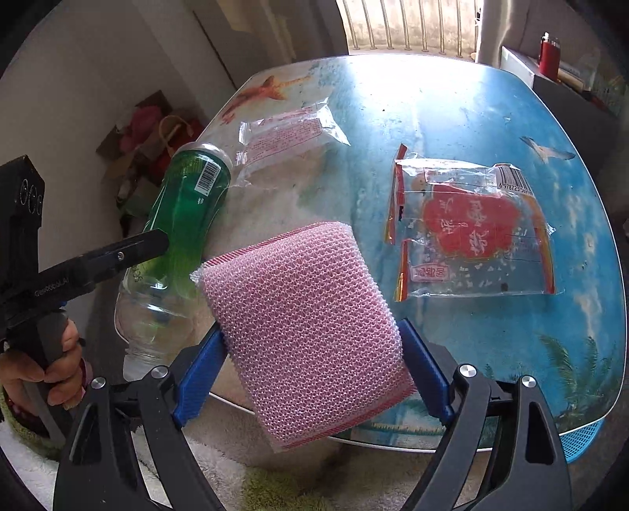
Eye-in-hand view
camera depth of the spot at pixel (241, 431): 15cm
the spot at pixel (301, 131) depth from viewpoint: 22cm
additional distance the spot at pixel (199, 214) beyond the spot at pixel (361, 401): 9cm
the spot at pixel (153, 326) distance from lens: 15cm
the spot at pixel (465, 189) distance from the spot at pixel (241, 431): 24cm
